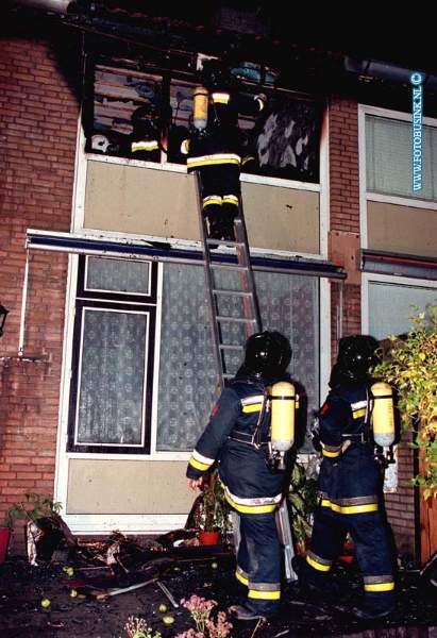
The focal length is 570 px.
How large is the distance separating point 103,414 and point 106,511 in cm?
101

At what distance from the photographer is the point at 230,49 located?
7180 millimetres

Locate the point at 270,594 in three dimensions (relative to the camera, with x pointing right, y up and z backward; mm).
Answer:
(340, -1800, -3719)

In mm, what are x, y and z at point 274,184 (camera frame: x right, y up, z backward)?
(716, 1708, -7238)

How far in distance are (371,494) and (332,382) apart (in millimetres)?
881

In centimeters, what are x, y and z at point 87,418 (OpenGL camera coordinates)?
(-141, -107, -612)

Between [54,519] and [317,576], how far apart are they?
2606mm

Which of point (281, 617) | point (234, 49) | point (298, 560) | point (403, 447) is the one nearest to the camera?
point (281, 617)

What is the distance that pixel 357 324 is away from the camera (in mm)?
7113

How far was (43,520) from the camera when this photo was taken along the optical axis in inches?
214

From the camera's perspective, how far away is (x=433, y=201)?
310 inches

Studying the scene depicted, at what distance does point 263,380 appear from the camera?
13.3ft

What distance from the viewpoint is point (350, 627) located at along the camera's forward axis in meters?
3.71

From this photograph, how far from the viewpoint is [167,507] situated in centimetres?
617

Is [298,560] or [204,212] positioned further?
[204,212]

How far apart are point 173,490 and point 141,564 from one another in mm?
1439

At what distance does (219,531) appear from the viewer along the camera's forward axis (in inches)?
226

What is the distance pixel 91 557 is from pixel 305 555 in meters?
2.00

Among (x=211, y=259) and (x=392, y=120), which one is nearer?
(x=211, y=259)

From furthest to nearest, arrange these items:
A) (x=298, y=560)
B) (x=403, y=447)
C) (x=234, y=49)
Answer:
1. (x=234, y=49)
2. (x=403, y=447)
3. (x=298, y=560)

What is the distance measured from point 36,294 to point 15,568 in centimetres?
271

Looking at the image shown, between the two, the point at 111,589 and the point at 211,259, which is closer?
the point at 111,589

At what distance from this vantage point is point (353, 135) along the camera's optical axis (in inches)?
301
